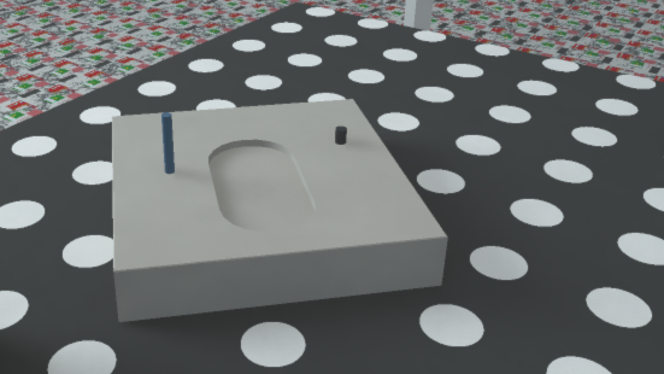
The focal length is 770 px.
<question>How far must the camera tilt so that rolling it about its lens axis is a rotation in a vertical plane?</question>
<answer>31 degrees</answer>
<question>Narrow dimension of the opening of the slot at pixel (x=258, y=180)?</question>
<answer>4.8 cm</answer>
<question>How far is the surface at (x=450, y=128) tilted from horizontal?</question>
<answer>0 degrees</answer>
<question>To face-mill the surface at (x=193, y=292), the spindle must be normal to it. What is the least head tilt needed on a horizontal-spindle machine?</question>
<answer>0 degrees</answer>
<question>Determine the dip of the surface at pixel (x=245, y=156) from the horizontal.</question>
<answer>0 degrees</answer>
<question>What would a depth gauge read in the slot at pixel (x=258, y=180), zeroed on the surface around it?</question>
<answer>0.4 cm</answer>
